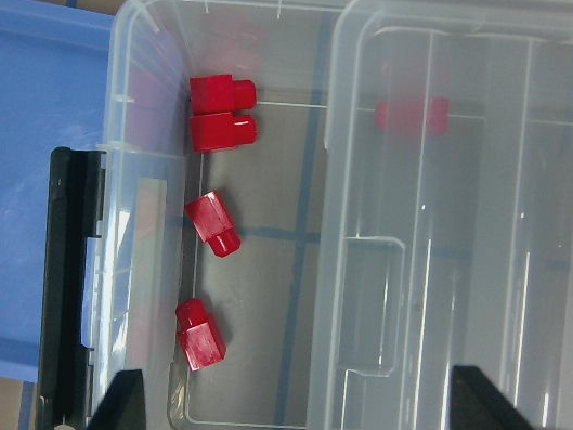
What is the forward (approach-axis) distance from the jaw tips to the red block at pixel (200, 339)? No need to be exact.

27 cm.

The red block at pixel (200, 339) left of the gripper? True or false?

True.

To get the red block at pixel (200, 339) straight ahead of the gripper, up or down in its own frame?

Down.

